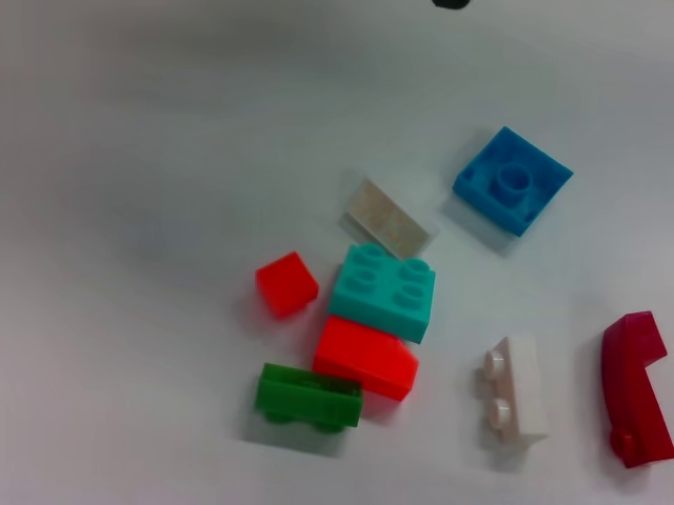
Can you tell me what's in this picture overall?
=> Several plastic toy building bricks are scattered on a plain pale surface. They come in red, green, teal, blue, white and beige, and some are touching while others lie apart.
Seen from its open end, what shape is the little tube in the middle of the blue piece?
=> Round
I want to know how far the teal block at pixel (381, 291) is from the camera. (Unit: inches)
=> 8.0
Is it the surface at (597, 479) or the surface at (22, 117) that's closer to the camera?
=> surface at (597, 479)
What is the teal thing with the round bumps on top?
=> A toy building brick
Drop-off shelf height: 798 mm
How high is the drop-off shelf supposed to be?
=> The drop-off shelf height is 798 mm.
